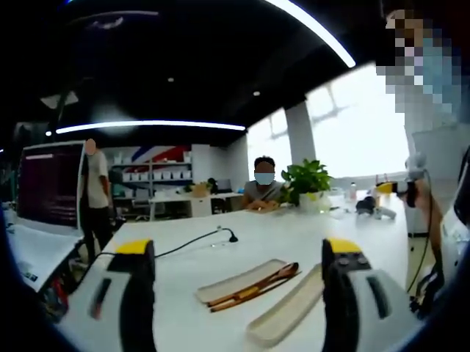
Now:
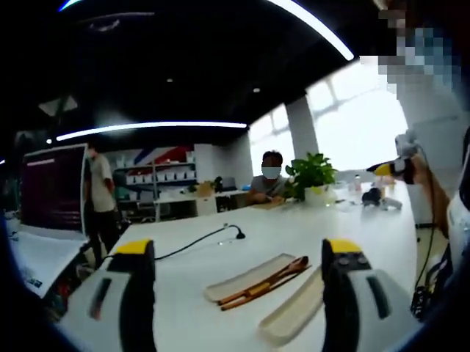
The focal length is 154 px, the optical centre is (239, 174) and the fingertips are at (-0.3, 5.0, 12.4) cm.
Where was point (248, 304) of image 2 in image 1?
[237, 306]
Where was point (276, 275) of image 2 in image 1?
[266, 280]
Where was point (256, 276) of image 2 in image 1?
[247, 279]
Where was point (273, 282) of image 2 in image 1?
[262, 287]
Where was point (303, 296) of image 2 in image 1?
[292, 301]
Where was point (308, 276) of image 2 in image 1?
[298, 281]
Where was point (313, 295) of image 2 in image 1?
[302, 299]
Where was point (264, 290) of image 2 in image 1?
[253, 294]
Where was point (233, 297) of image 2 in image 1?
[223, 299]
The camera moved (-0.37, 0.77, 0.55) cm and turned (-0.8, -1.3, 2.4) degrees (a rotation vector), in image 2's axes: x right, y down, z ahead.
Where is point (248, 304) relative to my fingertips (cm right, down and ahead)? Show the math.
In image 1: (237, 306)
Lens distortion: too large to triangulate
Depth ≈ 20.6 cm
Right of the camera ≈ 1.5 cm
Down from the camera ≈ 23.7 cm
Offset = (right, down, depth) − fingertips = (1.5, 23.7, 20.6) − (-0.3, 5.0, 12.4) = (1.8, 18.7, 8.2) cm
Between the fingers? no
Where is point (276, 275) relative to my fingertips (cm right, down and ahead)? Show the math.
In image 1: (266, 280)
Lens distortion: too large to triangulate
Depth ≈ 28.9 cm
Right of the camera ≈ 8.4 cm
Down from the camera ≈ 23.0 cm
Offset = (right, down, depth) − fingertips = (8.4, 23.0, 28.9) − (-0.3, 5.0, 12.4) = (8.7, 18.0, 16.5) cm
Between the fingers? no
